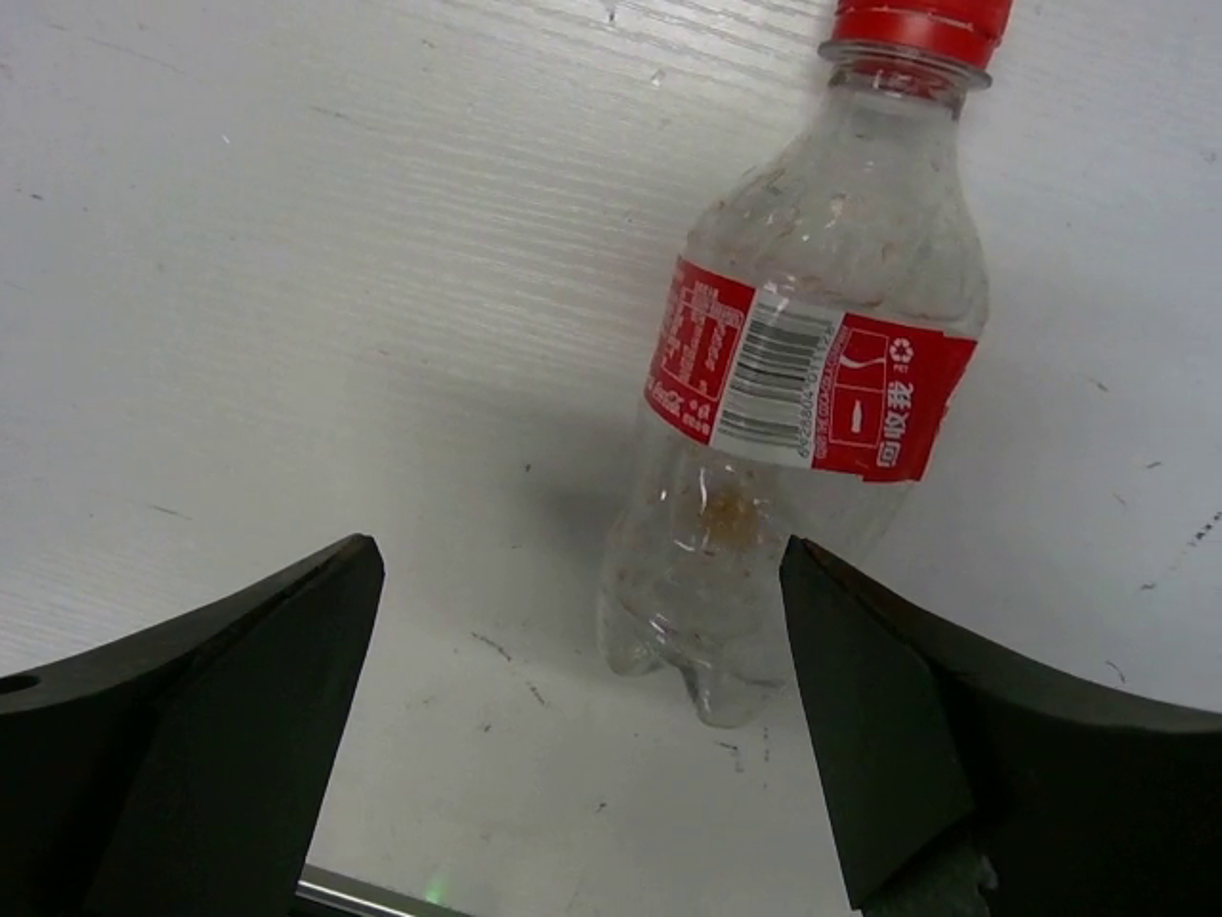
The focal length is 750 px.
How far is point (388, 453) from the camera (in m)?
0.220
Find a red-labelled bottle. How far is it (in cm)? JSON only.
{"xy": [825, 319], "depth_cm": 14.4}
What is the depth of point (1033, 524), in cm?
20.1
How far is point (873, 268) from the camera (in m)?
0.147
